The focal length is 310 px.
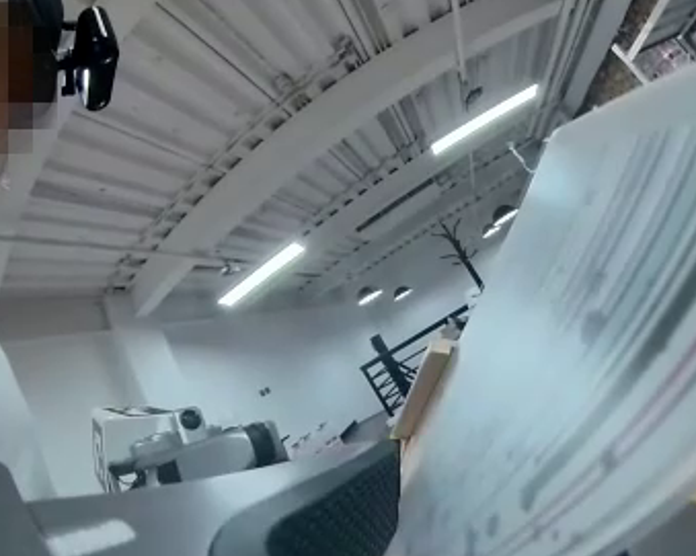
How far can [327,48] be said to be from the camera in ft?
6.87

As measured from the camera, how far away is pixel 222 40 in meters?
1.71

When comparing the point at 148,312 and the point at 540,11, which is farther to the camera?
the point at 148,312

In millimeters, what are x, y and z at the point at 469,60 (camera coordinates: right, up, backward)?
(1128, 2283, -2685)

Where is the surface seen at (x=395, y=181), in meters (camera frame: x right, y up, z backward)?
(0.624, 1.357, -4.241)

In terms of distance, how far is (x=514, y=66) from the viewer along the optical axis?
2972 millimetres

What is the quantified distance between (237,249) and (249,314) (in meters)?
1.82

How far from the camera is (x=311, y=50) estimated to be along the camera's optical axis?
2.06 m

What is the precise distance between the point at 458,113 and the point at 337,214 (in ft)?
7.10

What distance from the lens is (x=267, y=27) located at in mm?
1763

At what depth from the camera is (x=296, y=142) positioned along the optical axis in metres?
2.53

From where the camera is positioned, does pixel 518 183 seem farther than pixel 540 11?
Yes

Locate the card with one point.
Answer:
[682,294]

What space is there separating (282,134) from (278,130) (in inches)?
2.52

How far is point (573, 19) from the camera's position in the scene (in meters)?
1.88

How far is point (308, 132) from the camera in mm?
2488

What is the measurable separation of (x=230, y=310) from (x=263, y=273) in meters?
1.92

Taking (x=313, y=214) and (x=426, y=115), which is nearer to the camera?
(x=426, y=115)
